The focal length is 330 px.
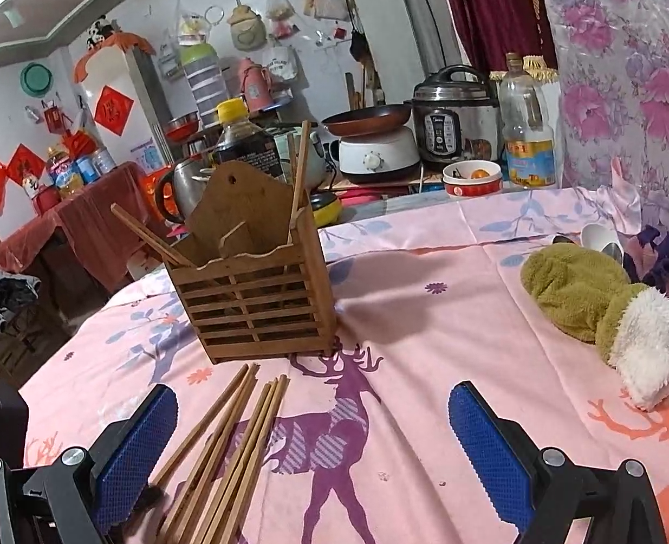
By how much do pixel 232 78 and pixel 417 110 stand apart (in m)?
1.789

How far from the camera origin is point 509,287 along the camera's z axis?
334 millimetres

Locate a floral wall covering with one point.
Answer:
(665, 81)

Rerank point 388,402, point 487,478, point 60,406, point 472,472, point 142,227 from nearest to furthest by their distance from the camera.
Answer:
point 487,478
point 472,472
point 388,402
point 142,227
point 60,406

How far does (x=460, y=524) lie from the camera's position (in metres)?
0.141

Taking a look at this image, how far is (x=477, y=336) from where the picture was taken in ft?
0.925

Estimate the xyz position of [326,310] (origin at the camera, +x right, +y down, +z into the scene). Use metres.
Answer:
(-0.007, 0.038, 0.326)

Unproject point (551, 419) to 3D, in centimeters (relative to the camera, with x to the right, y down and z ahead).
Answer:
(15.7, 10.1, 18.3)

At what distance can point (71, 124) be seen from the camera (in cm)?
209.2

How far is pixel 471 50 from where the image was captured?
30.75 inches

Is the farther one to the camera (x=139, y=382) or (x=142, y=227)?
(x=139, y=382)

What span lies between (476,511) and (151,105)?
274.8 cm

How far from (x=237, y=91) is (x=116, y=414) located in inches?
89.02

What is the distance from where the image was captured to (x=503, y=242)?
1.390ft

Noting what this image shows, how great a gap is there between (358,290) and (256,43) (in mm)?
2304

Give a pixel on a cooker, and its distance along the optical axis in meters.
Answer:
(456, 119), 0.738 meters

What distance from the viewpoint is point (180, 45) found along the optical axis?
1.900 m

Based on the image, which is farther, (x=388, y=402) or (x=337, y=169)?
(x=337, y=169)

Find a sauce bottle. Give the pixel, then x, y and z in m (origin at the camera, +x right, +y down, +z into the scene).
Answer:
[242, 146], at (-0.097, -0.136, 0.332)

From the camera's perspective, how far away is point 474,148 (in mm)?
771
